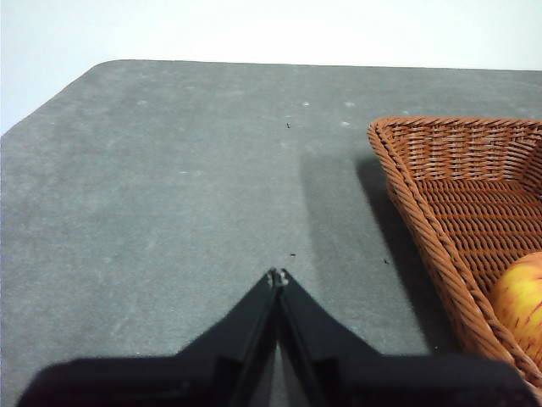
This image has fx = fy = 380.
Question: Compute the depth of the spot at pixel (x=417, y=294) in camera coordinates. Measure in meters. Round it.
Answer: 0.28 meters

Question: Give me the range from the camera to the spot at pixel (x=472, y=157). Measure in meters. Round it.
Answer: 0.39 meters

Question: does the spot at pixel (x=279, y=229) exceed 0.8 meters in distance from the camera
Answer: no

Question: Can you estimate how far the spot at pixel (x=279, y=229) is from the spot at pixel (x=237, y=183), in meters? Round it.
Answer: 0.08 meters

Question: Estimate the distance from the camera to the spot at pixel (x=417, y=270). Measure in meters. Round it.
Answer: 0.30 meters

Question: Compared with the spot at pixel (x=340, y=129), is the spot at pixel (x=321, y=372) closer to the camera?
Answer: yes

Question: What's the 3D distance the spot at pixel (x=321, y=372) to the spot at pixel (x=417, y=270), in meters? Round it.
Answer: 0.25 meters

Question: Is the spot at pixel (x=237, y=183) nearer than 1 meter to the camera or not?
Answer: yes

